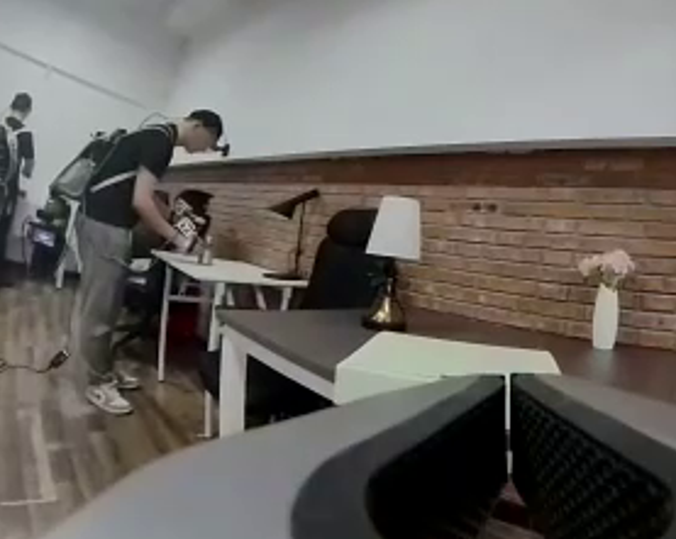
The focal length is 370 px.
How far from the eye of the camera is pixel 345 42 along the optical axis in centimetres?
194.3

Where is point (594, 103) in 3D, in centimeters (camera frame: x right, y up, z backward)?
(79.1, 53.1, -89.8)

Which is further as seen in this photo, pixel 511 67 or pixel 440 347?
pixel 511 67

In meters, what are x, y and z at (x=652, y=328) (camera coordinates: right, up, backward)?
(0.922, -0.236, -0.862)

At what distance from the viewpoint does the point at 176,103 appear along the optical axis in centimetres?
420.5

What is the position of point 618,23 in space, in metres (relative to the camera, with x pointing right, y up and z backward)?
(0.891, 0.846, -0.811)

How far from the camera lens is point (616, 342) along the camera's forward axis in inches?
37.13

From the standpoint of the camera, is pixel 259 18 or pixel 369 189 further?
pixel 259 18

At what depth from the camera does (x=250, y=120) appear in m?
2.645

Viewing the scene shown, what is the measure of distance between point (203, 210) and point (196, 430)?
150.6 centimetres

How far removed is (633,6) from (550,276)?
1.055 metres

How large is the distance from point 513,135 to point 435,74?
0.521 meters

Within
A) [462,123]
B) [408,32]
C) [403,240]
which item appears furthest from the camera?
[408,32]

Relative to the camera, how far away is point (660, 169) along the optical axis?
83.1 centimetres

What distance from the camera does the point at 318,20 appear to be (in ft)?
7.246

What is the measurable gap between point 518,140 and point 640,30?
60.2 centimetres

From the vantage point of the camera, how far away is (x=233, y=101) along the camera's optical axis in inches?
116.09

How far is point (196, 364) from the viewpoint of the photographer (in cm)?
280.6

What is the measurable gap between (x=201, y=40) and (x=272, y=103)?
258.9 centimetres

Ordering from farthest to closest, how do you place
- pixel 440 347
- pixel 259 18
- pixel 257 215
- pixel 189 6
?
pixel 189 6
pixel 259 18
pixel 257 215
pixel 440 347

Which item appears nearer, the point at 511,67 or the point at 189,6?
the point at 511,67

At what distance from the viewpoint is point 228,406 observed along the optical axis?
1.082 meters

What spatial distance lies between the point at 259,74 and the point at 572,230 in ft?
8.218
